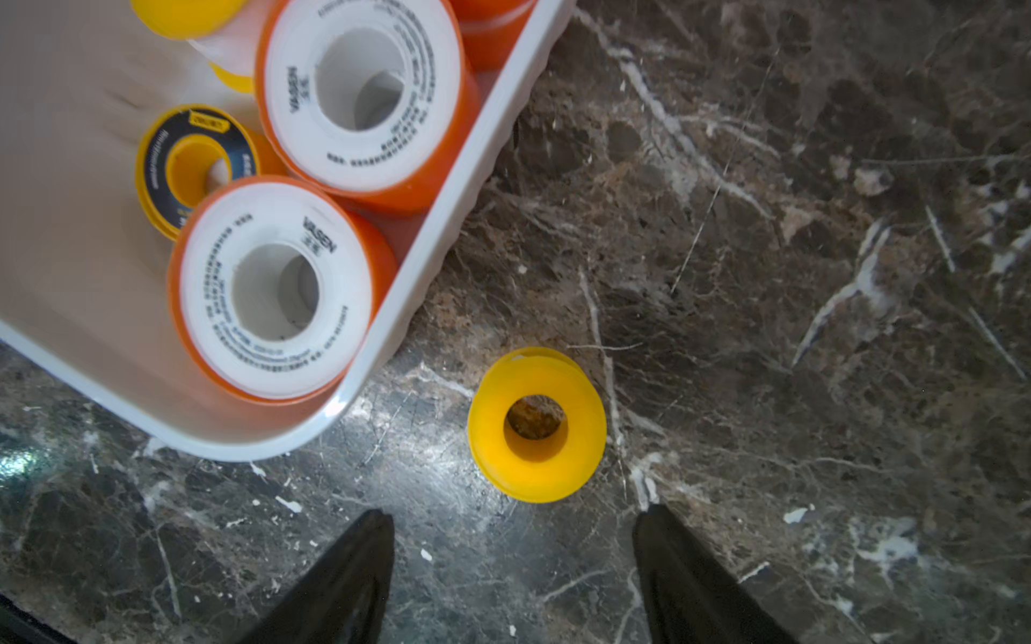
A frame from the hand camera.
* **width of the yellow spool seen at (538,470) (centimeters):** 5.8
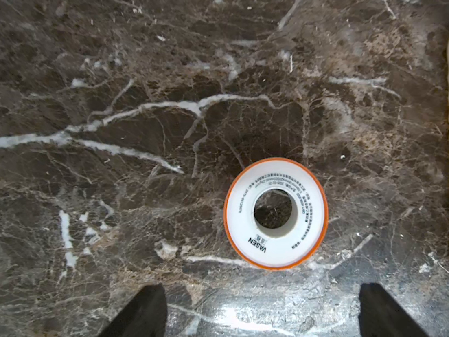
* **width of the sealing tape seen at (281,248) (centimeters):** 7.2
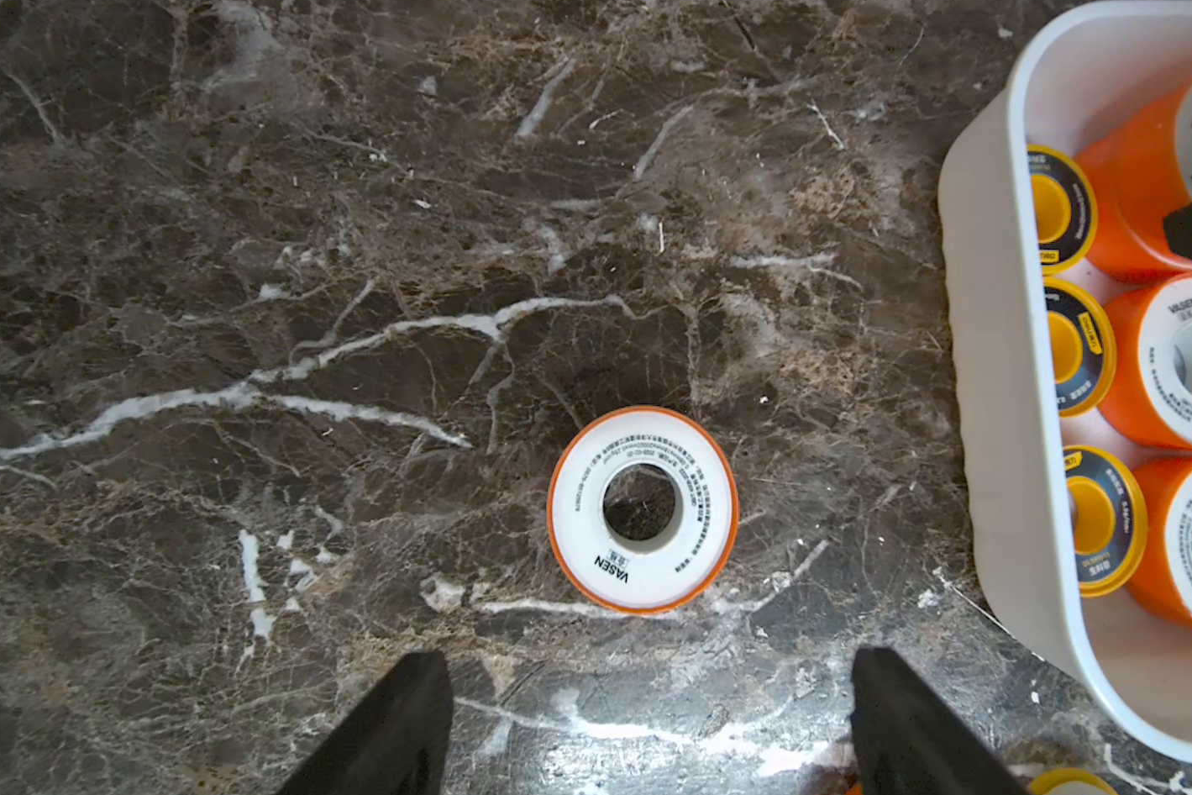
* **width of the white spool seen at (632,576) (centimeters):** 7.1
